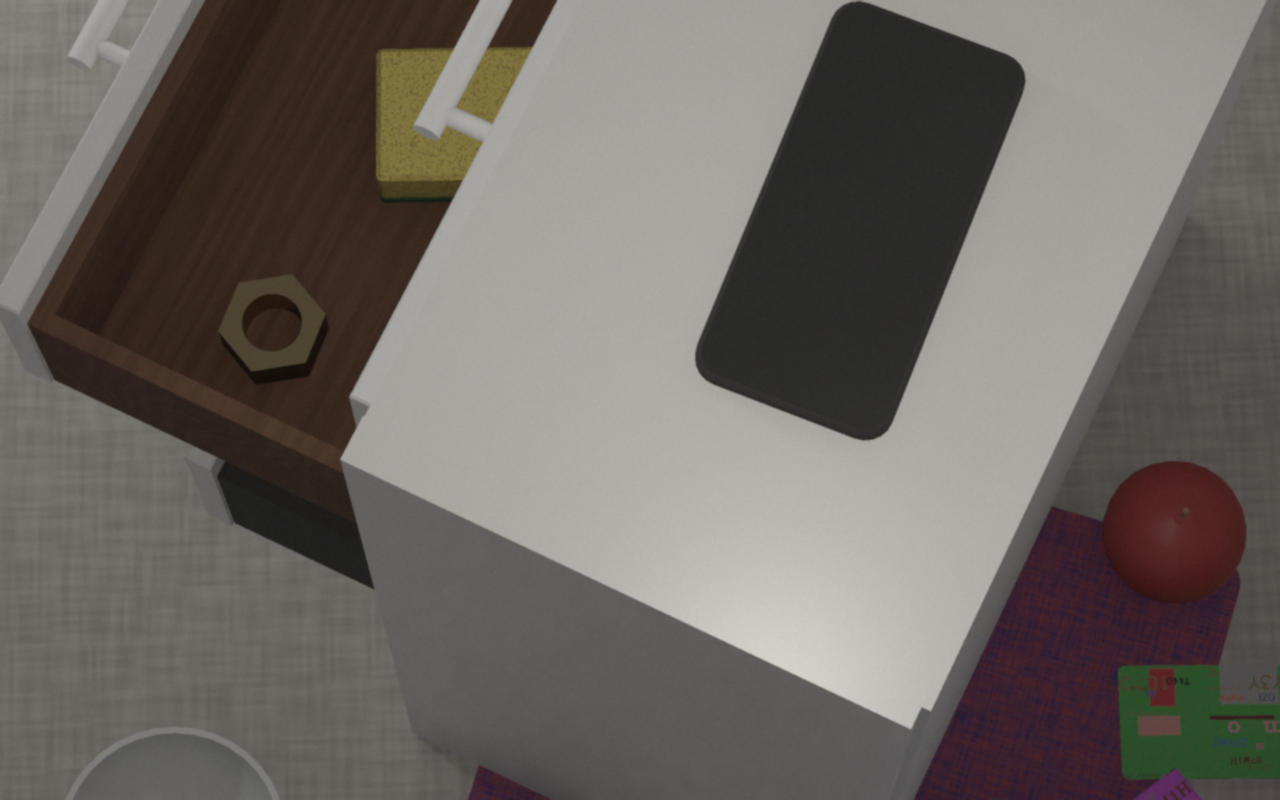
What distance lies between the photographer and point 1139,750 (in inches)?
74.05

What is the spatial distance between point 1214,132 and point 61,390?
59.6 cm

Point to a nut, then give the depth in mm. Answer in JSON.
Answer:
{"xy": [259, 302], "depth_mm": 1659}

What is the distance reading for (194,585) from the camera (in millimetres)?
1904

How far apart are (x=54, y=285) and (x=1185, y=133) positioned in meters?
0.455

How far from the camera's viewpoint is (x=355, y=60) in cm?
170.3

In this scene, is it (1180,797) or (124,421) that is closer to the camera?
(1180,797)

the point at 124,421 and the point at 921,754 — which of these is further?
the point at 124,421

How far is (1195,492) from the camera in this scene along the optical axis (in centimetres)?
185.4

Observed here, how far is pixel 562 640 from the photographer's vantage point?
5.002ft

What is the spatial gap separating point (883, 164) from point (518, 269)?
13.5cm

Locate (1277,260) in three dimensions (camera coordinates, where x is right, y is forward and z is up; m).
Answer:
(0.309, 1.950, 0.068)

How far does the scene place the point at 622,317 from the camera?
56.27 inches

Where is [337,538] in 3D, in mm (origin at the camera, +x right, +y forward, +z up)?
(-127, 1697, -58)

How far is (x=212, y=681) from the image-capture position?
1891 mm

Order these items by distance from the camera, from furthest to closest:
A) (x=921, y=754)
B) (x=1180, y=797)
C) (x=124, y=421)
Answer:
(x=124, y=421) > (x=1180, y=797) > (x=921, y=754)

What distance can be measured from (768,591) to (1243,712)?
545 mm

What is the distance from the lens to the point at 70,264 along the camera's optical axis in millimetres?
1597
